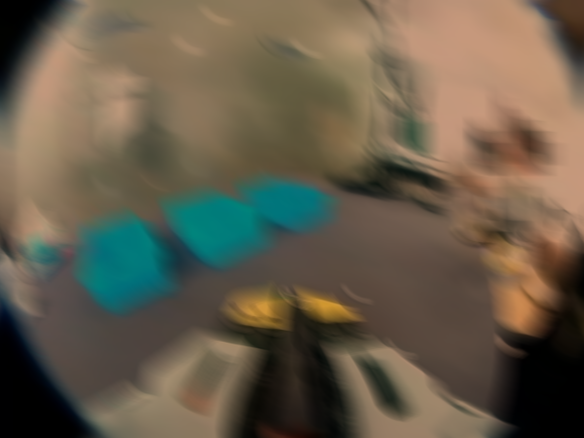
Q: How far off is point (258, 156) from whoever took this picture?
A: 0.611 m
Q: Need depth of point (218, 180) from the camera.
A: 0.528 m
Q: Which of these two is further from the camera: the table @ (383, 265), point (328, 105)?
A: point (328, 105)
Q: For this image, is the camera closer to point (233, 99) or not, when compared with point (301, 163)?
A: yep
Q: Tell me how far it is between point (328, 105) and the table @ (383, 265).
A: 0.763 m
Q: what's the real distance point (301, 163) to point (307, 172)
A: 0.055 m
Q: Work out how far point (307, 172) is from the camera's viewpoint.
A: 0.809 m
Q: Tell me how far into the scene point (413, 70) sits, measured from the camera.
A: 0.653 m
